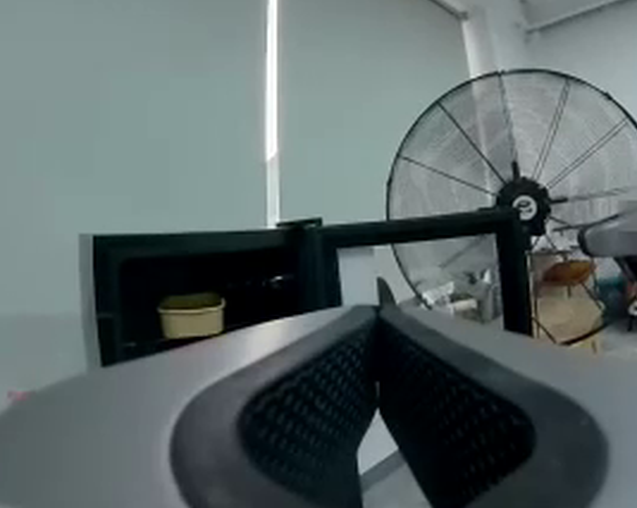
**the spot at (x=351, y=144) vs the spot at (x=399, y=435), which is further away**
The spot at (x=351, y=144).

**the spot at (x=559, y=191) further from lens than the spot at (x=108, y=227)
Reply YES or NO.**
NO.

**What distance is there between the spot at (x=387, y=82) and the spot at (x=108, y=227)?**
145 centimeters.

